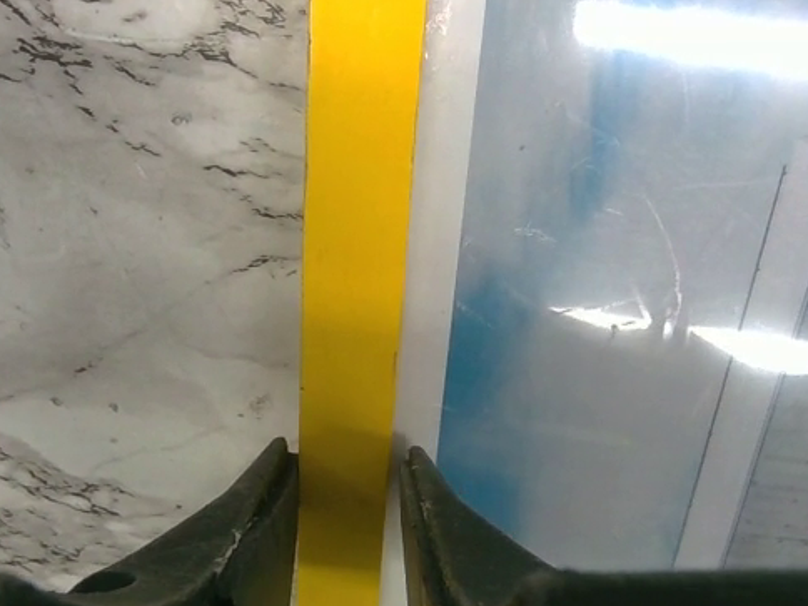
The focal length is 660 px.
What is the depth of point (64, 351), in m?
0.158
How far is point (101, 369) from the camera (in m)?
0.160
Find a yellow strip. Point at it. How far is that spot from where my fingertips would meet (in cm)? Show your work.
Where the fingertips would meet: at (358, 464), depth ≈ 14.9 cm
Yellow strip: at (366, 14), depth ≈ 11.4 cm
Forward = object depth − fingertip depth = 11.4 − 14.9 = -3.5 cm
Right of the fingertips ≈ 0.3 cm
Down from the fingertips ≈ -8.3 cm
Total distance = √(forward² + right² + down²) = √((-3.5)² + 0.3² + (-8.3)²) = 9.0 cm
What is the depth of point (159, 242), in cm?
14.7
